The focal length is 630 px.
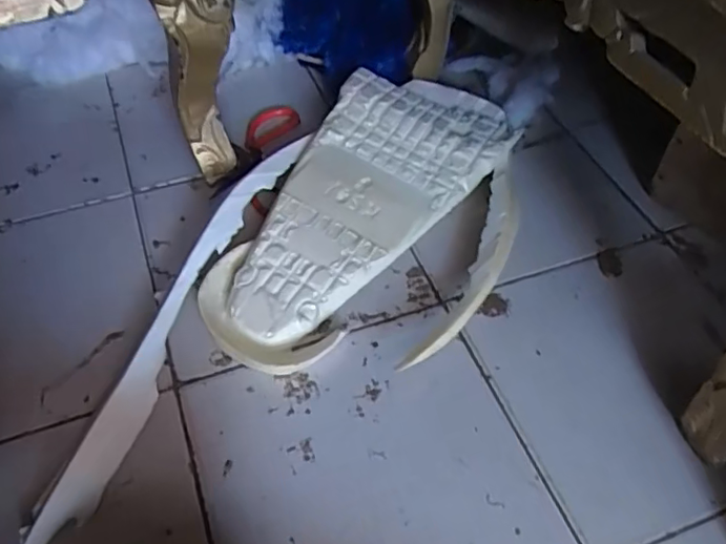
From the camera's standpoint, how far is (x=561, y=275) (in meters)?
0.73

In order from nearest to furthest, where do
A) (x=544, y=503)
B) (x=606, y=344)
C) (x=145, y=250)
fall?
1. (x=544, y=503)
2. (x=606, y=344)
3. (x=145, y=250)

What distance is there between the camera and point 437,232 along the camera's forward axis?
756 millimetres

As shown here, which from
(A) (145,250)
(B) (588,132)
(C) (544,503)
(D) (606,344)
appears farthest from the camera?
(B) (588,132)

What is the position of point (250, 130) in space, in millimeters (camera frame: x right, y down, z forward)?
(-156, -196, 868)

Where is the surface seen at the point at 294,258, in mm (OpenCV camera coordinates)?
(-76, -15, 693)

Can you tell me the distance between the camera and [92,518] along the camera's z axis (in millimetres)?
545

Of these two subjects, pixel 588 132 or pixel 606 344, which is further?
pixel 588 132

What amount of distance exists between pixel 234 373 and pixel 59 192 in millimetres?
366

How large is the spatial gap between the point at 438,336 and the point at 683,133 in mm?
385

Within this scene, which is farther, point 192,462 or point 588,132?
point 588,132

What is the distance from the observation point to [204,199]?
80.4cm

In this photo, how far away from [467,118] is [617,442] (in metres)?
0.46

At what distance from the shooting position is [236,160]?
31.44 inches

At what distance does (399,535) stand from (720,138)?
0.41 meters

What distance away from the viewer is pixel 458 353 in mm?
660

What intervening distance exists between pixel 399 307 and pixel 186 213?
29.7cm

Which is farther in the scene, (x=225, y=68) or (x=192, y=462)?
(x=225, y=68)

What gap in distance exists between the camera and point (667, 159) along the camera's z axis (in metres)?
0.77

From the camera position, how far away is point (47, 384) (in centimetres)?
63.2

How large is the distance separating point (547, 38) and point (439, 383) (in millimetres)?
621

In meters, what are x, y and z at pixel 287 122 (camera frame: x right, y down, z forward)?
(-0.107, -0.211, 0.883)

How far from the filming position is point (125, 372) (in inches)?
25.01
